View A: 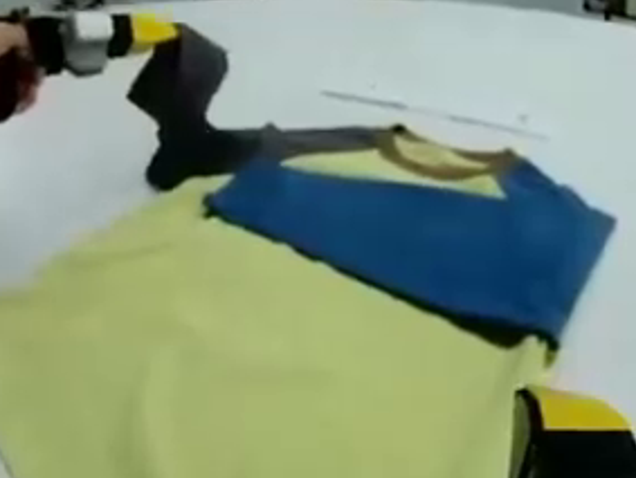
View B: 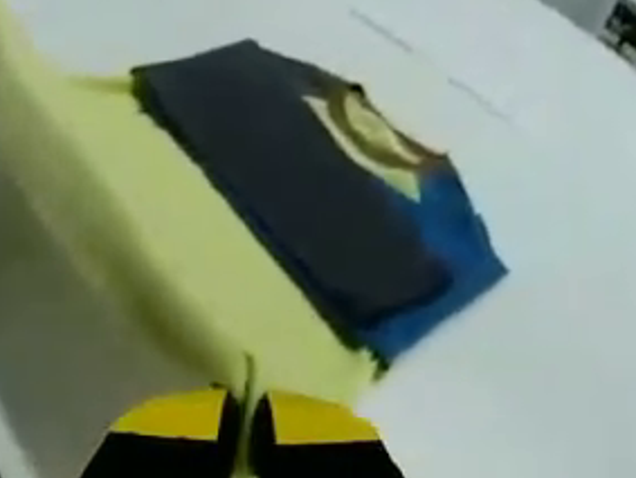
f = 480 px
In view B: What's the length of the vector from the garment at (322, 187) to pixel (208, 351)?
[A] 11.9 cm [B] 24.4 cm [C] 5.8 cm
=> [B] 24.4 cm
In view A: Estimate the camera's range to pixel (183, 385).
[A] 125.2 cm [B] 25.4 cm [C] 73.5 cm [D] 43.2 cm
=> [B] 25.4 cm
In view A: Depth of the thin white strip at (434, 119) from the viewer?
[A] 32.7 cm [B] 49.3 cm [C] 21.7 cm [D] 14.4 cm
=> [B] 49.3 cm
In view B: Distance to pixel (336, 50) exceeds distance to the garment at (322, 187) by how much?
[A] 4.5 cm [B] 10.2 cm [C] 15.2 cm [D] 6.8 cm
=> [C] 15.2 cm
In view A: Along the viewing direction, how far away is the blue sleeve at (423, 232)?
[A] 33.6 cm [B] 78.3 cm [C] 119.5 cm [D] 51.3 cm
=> [A] 33.6 cm
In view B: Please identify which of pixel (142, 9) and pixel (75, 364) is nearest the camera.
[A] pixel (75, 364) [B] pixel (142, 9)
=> [A] pixel (75, 364)
